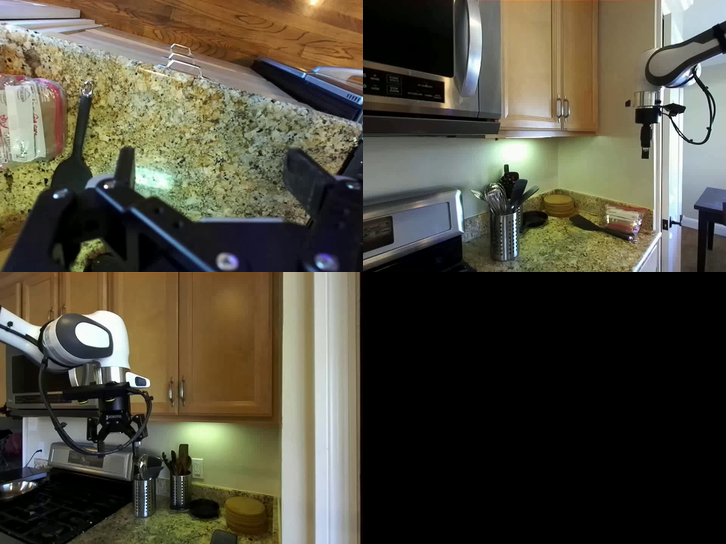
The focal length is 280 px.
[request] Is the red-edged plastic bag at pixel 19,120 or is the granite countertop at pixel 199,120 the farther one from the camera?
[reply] the granite countertop
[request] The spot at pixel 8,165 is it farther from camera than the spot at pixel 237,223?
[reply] yep
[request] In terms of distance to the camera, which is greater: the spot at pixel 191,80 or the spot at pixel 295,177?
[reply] the spot at pixel 191,80
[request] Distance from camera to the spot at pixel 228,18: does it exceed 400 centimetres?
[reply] nope
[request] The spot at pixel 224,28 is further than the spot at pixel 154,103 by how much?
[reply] approximately 113 centimetres
